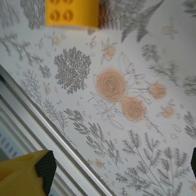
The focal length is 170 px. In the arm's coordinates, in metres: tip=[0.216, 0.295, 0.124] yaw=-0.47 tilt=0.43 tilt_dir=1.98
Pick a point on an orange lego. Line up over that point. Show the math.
Orange lego: at (72, 10)
Where the gripper would land: (153, 108)
Offset right in the image ~ -0.076 m
Offset up in the image ~ 0.105 m
Image right, in the arm's axes = (cos(yaw), sin(yaw)) = (cos(-0.47), sin(-0.47)) = (0.892, -0.453)
Image up, in the arm's axes = (-sin(yaw), cos(yaw)) = (0.453, 0.892)
Move = offset right * image right + offset up * image up = -0.076 * (0.892, -0.453) + 0.105 * (0.453, 0.892) = (-0.020, 0.128) m
New position = tip + move = (0.216, 0.295) + (-0.020, 0.128) = (0.196, 0.423) m
Length of the move = sqrt((-0.020)**2 + 0.128**2) = 0.130 m
Lined up to begin with (within 0.02 m)? 0.130 >= 0.02, so no
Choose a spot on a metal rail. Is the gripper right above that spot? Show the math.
Metal rail: at (26, 119)
Where the gripper would land: (153, 108)
Offset right in the image ~ -0.208 m
Offset up in the image ~ -0.035 m
Image right, in the arm's axes = (cos(yaw), sin(yaw)) = (cos(-0.47), sin(-0.47)) = (0.892, -0.453)
Image up, in the arm's axes = (-sin(yaw), cos(yaw)) = (0.453, 0.892)
Move = offset right * image right + offset up * image up = -0.208 * (0.892, -0.453) + (-0.035) * (0.453, 0.892) = (-0.201, 0.063) m
New position = tip + move = (0.216, 0.295) + (-0.201, 0.063) = (0.015, 0.358) m
Length of the move = sqrt((-0.201)**2 + 0.063**2) = 0.211 m
Lined up (within 0.02 m)? 0.211 >= 0.02, so no
